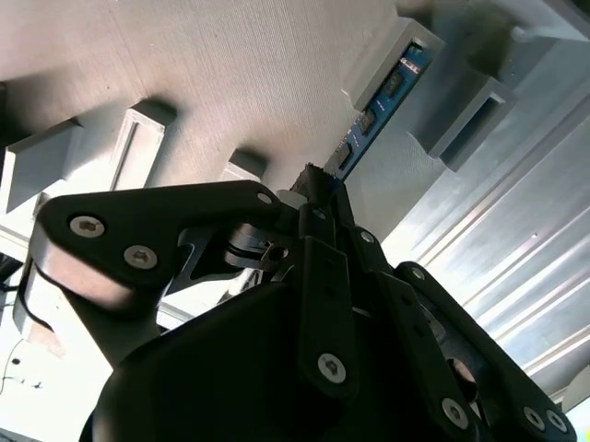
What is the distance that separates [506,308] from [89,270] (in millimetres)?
229

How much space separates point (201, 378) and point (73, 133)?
0.511ft

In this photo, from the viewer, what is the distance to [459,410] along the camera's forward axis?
0.227 feet

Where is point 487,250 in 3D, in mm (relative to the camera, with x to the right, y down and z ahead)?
(106, 18, 199)

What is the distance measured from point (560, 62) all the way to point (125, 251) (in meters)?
0.18

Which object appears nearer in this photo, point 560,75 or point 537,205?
point 560,75

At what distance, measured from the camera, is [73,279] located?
72 mm

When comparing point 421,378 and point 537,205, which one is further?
point 537,205

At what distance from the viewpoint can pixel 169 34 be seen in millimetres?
148

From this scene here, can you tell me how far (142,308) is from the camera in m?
0.07

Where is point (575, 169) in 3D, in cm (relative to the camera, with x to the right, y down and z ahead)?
(13.5, -2.3, 17.3)

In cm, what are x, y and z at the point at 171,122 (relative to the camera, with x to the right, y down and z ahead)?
(-5.4, -4.2, 16.1)

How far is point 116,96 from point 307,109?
3.37 inches

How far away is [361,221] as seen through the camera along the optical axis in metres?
0.19

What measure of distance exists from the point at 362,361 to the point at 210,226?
5.3cm

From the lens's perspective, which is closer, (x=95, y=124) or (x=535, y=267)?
(x=95, y=124)

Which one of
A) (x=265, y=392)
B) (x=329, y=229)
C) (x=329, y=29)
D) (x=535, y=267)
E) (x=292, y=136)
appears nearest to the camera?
(x=265, y=392)

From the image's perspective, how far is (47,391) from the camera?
1542 millimetres

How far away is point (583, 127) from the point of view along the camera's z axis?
0.532ft

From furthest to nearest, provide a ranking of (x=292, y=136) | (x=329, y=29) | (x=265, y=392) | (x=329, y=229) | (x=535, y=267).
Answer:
(x=535, y=267) → (x=292, y=136) → (x=329, y=29) → (x=329, y=229) → (x=265, y=392)

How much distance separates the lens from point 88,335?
0.232 feet

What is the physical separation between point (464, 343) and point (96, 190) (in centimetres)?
18.1

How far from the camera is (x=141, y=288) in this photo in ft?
0.24
